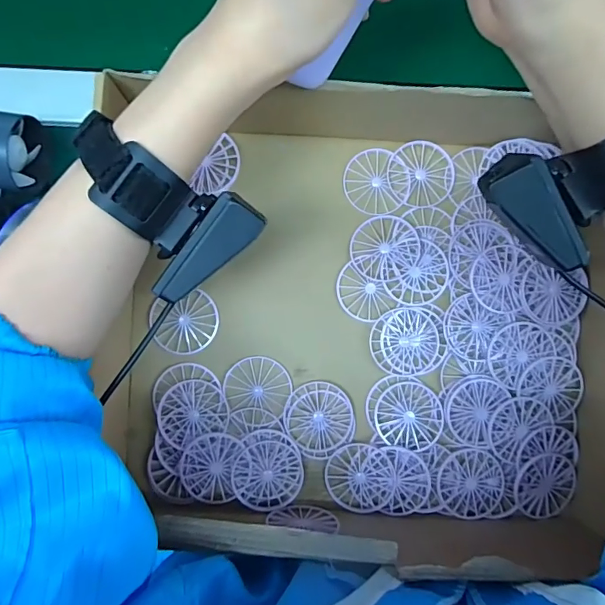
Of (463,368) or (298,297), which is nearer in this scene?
(463,368)

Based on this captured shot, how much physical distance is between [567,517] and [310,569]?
0.673ft

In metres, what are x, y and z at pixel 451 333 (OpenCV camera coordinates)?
(0.112, 0.023, 0.347)

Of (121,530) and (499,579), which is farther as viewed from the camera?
(499,579)

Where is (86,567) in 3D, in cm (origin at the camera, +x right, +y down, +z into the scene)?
(-8.4, 10.3, 17.9)

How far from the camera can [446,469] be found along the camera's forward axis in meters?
0.34

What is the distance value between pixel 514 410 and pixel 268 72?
0.28 m

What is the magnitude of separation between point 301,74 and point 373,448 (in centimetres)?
25.5

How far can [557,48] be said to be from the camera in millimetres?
206

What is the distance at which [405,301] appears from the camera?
34.7cm

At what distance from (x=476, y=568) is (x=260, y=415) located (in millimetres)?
167

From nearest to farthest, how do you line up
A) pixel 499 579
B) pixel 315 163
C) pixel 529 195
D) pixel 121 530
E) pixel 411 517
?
pixel 121 530
pixel 529 195
pixel 499 579
pixel 411 517
pixel 315 163

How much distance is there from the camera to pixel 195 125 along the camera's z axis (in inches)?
8.77

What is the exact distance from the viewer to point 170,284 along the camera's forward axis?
255 millimetres

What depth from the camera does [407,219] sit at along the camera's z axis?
352 millimetres

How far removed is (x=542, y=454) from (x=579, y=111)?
0.24 meters

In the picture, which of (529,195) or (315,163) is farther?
(315,163)

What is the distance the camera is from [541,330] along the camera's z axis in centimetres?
34.0

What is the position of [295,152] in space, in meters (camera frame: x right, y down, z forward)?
(-0.006, -0.122, 0.374)

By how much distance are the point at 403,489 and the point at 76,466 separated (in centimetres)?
23.0

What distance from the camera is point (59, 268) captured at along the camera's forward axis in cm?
21.5

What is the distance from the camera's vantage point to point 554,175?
23.8cm

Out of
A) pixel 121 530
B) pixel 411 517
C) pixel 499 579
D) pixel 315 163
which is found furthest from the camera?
pixel 315 163
